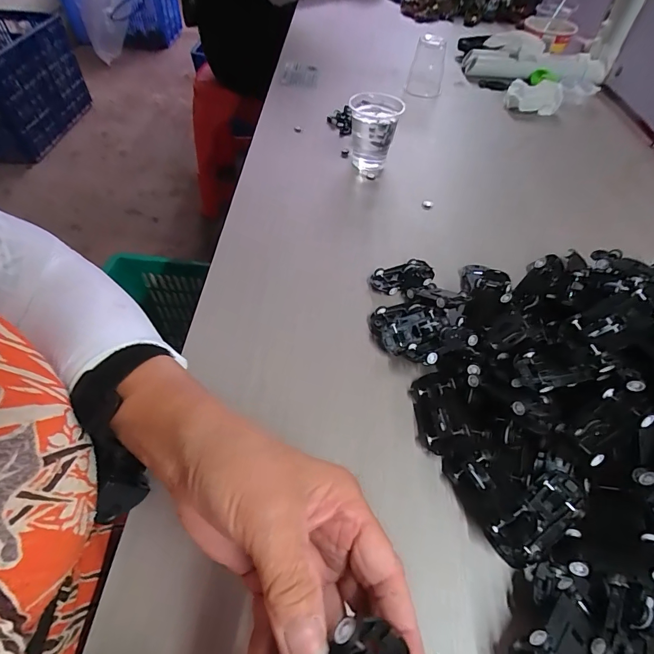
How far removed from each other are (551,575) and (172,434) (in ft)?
0.748

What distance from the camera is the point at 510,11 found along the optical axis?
90.4cm

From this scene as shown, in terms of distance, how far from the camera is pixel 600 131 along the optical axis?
562 millimetres

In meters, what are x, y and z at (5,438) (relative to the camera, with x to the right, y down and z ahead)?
(-0.145, 0.050, 0.178)

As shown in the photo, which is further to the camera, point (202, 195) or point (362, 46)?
point (202, 195)

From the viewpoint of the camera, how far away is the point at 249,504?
159 mm

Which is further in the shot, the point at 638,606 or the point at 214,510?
the point at 638,606

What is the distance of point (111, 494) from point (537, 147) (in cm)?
67.2

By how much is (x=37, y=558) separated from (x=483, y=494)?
244 millimetres

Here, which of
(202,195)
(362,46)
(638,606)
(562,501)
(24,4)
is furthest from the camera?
(24,4)

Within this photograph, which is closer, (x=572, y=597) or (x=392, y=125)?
(x=572, y=597)

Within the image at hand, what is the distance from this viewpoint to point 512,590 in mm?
240

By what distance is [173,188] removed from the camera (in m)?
1.631

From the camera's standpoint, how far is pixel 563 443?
25.1cm

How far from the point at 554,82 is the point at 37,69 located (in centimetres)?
214.3

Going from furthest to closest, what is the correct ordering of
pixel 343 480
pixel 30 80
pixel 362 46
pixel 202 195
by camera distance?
pixel 30 80, pixel 202 195, pixel 362 46, pixel 343 480

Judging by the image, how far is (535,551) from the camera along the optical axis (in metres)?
0.244

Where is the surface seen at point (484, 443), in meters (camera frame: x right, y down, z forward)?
(0.111, 0.082, 0.278)

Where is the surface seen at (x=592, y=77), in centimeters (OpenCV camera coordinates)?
(48.2, -45.3, 71.8)

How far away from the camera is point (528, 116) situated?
0.627 m

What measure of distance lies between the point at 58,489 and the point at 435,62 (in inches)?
29.87

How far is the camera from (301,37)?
925 mm

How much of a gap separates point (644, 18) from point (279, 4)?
30.75 inches
